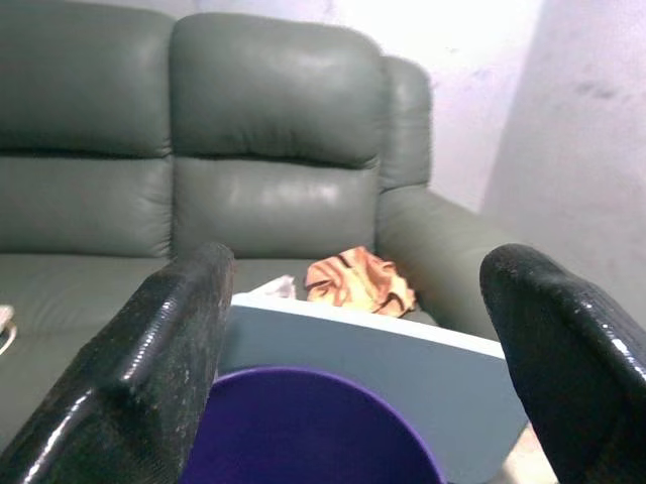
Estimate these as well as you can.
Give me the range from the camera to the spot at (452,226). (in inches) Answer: 35.0
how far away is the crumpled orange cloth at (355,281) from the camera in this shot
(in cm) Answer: 87.4
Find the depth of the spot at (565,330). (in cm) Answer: 6.7
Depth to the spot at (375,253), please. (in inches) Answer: 39.8
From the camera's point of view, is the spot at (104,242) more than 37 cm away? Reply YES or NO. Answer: YES
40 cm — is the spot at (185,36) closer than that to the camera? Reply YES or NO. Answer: NO
